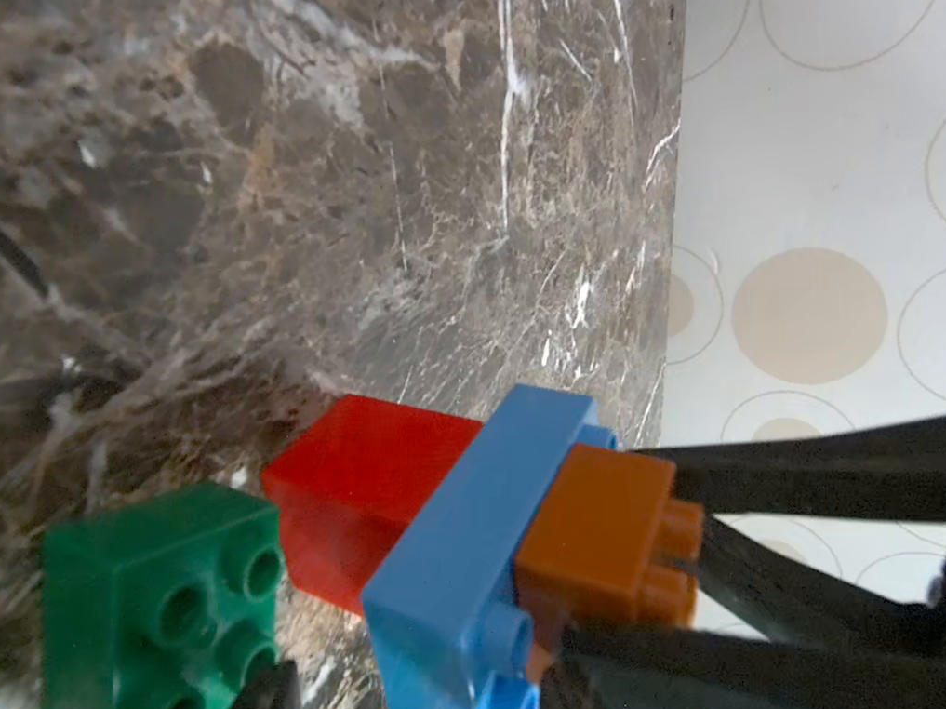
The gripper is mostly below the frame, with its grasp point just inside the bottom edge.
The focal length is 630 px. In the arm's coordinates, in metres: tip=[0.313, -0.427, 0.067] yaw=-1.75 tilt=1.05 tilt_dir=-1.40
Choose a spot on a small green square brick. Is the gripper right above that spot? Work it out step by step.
Small green square brick: at (149, 615)
Spot straight below the gripper: (413, 696)
Error right in the image ≈ -0.023 m
Error up in the image ≈ 0.015 m
Image right, in the arm's axes = (cos(yaw), sin(yaw)) = (cos(-1.75), sin(-1.75)) = (-0.178, -0.984)
Image up, in the arm's axes = (-sin(yaw), cos(yaw)) = (0.984, -0.178)
Move = error right × image right + error up × image up = -0.023 × (-0.178, -0.984) + 0.015 × (0.984, -0.178) = (0.019, 0.020) m
New position = tip + move = (0.313, -0.427) + (0.019, 0.020) = (0.332, -0.407) m
Length of the move = √(0.019² + 0.020²) = 0.028 m
Lined up (within 0.02 m)? 0.028 ≥ 0.02, so no
